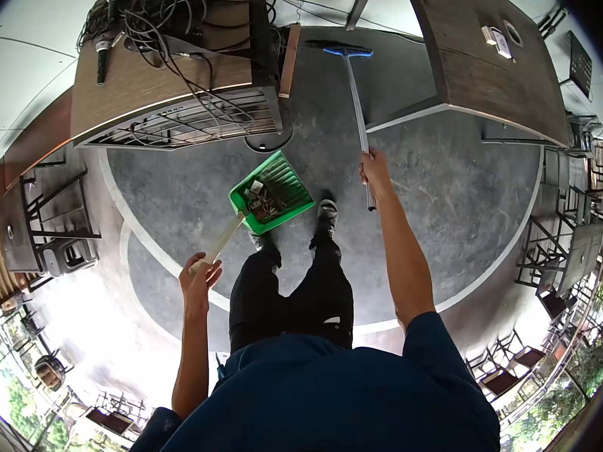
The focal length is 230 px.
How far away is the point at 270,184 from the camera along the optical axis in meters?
1.083

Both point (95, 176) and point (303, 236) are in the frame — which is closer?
point (303, 236)

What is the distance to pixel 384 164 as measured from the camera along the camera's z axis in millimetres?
479

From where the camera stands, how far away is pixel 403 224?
1.314ft

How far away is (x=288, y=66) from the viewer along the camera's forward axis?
1.039 metres

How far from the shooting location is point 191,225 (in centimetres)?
126.9

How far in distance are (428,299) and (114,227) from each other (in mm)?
2161

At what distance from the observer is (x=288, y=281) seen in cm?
138.7

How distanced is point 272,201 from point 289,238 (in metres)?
0.301

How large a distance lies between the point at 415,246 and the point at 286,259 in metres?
1.028

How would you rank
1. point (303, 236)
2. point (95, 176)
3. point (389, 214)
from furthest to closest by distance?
point (95, 176) > point (303, 236) > point (389, 214)

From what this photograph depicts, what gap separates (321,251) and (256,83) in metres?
0.778

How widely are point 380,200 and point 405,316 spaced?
0.746 ft

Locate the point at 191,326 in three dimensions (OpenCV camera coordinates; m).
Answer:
(-0.200, 0.186, 0.364)

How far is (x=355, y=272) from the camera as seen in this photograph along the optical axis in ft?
4.665

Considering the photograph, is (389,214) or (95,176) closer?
(389,214)

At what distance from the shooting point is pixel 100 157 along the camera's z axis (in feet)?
3.774

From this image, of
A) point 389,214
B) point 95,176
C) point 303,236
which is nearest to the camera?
point 389,214

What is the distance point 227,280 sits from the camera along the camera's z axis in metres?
1.425

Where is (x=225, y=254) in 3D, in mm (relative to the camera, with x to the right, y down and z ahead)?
(-466, 177, 1368)

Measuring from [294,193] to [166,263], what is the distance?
961mm

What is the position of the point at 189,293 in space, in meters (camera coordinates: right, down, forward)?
(-0.213, 0.130, 0.395)
